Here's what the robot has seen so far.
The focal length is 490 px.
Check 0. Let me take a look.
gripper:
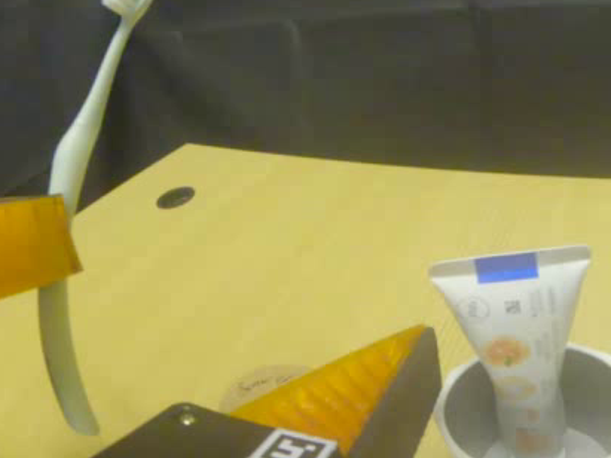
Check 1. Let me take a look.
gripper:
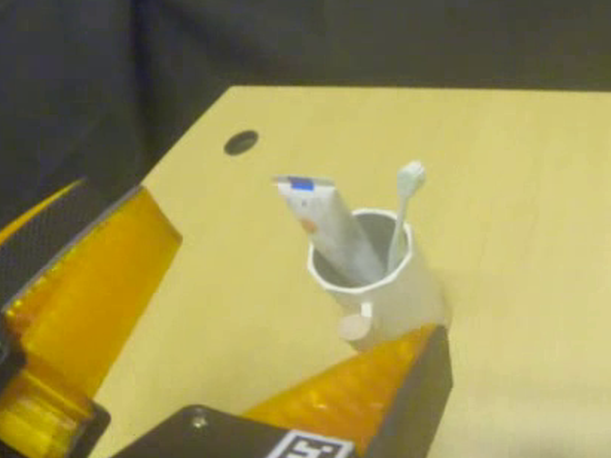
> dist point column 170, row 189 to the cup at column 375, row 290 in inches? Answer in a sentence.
It's about 18.4 in.
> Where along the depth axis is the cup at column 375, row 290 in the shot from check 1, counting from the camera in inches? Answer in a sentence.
That's 12.7 in.
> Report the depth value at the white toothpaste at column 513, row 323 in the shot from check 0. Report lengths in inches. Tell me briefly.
5.5 in from the camera.
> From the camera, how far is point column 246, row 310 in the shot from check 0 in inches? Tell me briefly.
Roughly 14.8 in from the viewpoint.
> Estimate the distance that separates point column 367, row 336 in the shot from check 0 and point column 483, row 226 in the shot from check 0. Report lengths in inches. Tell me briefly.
Around 6.8 in.
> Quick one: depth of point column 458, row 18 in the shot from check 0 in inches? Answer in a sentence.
It's 19.2 in away.
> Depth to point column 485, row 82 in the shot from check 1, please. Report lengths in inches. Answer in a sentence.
It's 27.3 in away.
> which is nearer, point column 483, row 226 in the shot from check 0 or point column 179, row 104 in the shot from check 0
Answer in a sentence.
Point column 483, row 226 in the shot from check 0 is closer.
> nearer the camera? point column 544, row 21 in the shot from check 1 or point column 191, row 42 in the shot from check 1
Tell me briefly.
Point column 544, row 21 in the shot from check 1.
